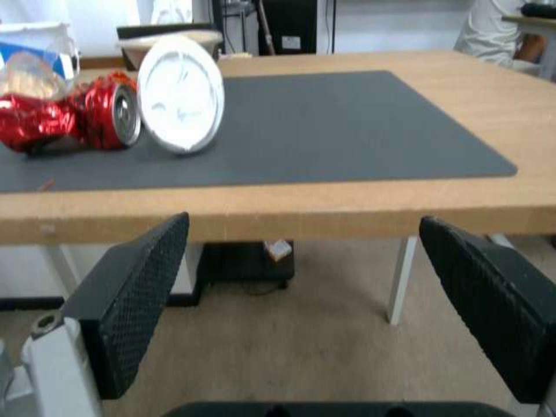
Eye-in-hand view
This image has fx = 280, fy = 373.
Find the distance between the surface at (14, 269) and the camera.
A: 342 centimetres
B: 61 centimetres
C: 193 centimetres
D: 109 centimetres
D

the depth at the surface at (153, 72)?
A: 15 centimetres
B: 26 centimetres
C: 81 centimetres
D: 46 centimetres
B

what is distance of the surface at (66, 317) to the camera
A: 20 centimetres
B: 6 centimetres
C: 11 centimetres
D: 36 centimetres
B

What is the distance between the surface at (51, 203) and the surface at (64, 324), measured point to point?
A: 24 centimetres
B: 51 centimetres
A

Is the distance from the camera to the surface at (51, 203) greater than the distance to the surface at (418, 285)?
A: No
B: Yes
A

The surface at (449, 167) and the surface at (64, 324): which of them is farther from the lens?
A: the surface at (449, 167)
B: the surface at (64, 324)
A

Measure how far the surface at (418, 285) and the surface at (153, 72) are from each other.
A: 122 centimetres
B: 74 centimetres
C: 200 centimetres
A

